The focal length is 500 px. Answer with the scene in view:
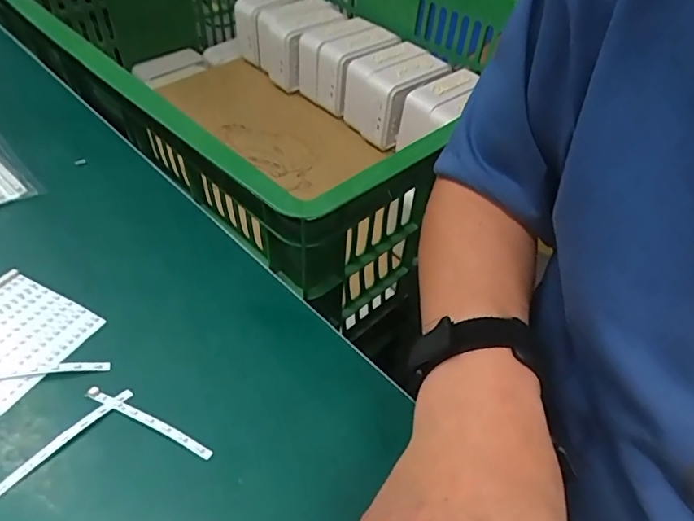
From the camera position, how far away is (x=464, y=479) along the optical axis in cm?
19.5

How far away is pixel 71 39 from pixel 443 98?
1.323 feet

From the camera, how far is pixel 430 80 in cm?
65.9

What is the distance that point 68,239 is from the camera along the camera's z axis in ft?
1.30

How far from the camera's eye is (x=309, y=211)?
0.33 metres

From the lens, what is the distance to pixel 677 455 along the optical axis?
0.24m

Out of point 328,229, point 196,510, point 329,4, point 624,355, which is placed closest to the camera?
point 624,355

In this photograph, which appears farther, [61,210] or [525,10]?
[61,210]

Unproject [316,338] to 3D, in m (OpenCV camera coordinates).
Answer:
(-0.022, 0.056, 0.364)

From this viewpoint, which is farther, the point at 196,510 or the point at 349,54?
the point at 349,54

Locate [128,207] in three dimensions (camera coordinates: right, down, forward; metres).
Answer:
(-0.186, -0.045, 0.430)

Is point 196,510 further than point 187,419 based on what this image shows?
No

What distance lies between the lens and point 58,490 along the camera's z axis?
273 millimetres

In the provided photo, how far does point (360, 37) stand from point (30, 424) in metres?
0.62

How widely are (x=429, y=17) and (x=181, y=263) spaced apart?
1.736ft

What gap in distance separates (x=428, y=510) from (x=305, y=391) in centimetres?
15.6

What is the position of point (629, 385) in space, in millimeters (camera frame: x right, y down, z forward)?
(139, 62, 249)

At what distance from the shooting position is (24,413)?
30.1 centimetres

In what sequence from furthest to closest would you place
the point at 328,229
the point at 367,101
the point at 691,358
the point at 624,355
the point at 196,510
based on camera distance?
the point at 367,101, the point at 328,229, the point at 196,510, the point at 624,355, the point at 691,358

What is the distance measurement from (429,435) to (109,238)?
0.30 metres

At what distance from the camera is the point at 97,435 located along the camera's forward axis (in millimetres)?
295

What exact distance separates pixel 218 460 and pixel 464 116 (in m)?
0.28

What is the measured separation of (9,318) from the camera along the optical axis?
13.53 inches
